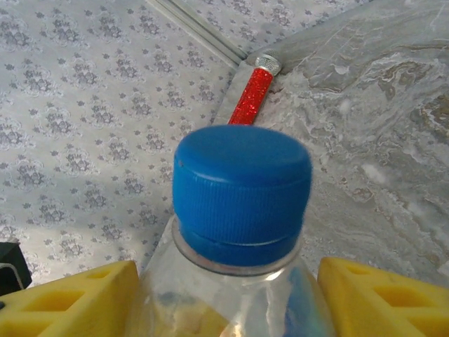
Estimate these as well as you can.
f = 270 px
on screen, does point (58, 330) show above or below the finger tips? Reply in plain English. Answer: In the photo, point (58, 330) is below the finger tips.
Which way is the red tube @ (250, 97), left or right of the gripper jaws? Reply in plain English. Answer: In the photo, the red tube @ (250, 97) is found to the right of the gripper.
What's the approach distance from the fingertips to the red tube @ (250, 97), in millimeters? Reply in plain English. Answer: The approach depth from the fingertips to the red tube @ (250, 97) is about 436 mm.
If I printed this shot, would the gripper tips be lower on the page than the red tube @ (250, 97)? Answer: Yes.
